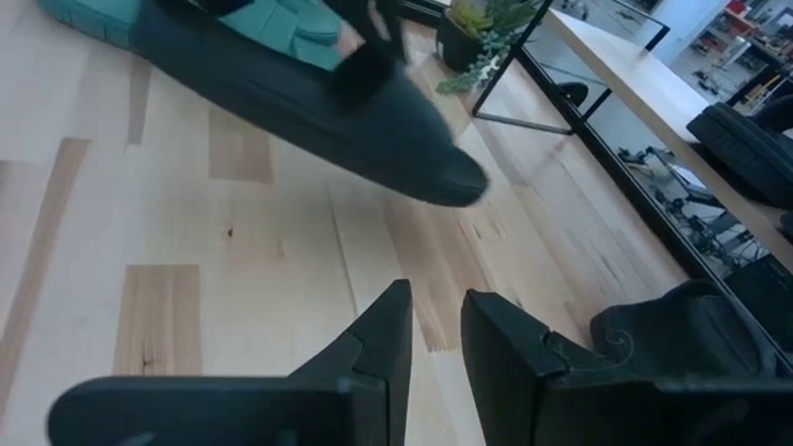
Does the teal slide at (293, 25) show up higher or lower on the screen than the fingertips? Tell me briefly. The teal slide at (293, 25) is higher in the photo.
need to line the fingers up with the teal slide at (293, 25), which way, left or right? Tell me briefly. Confirmed: left.
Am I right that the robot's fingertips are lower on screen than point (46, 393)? No.
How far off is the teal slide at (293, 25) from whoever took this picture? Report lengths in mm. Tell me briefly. 376 mm or so.
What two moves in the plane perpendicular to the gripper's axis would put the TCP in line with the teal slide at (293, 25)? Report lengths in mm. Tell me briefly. Go 110 mm left and 99 mm up.
